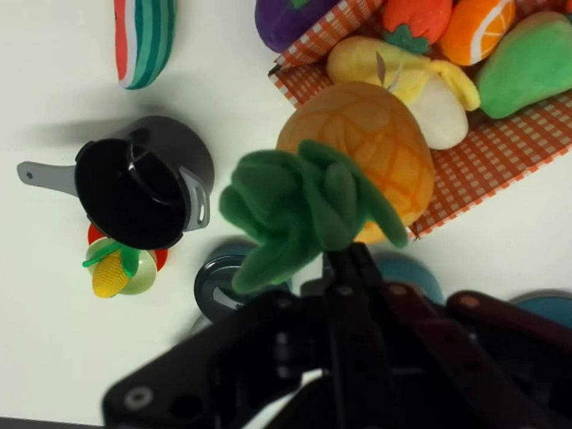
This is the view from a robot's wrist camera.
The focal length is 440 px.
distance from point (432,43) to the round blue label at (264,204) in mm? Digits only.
Round blue label not visible
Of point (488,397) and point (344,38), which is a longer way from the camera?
point (344,38)
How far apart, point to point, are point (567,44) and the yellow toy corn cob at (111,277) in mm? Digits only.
447
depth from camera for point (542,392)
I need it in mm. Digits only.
106
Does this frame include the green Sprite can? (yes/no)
No
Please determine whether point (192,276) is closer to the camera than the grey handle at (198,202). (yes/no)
No
